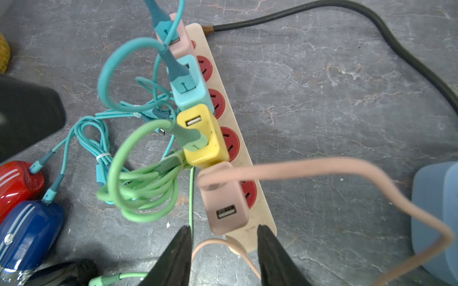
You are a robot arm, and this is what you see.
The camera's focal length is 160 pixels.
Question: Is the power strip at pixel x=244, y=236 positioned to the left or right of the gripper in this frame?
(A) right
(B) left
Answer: A

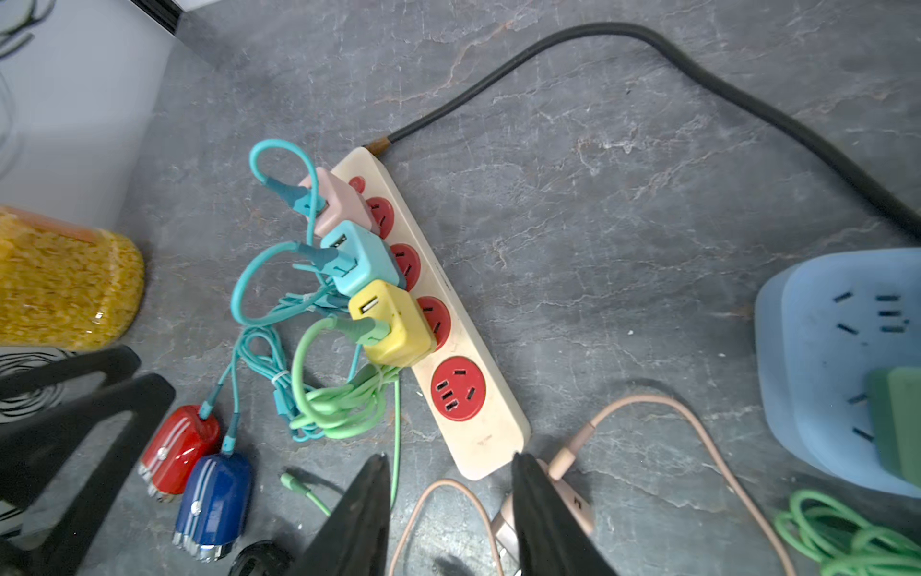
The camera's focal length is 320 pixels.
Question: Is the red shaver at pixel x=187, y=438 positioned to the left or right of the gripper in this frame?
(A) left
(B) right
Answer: A

